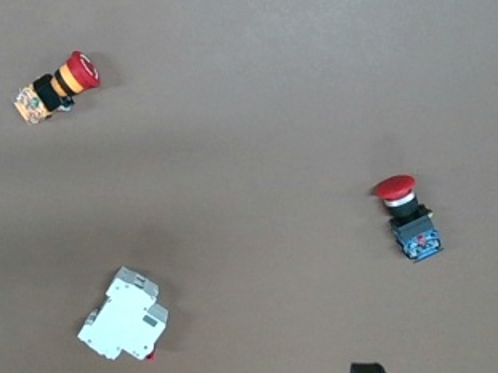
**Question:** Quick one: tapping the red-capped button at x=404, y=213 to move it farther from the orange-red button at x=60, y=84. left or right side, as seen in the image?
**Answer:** left

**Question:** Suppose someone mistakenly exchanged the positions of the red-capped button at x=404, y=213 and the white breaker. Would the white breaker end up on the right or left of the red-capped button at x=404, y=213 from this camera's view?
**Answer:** right

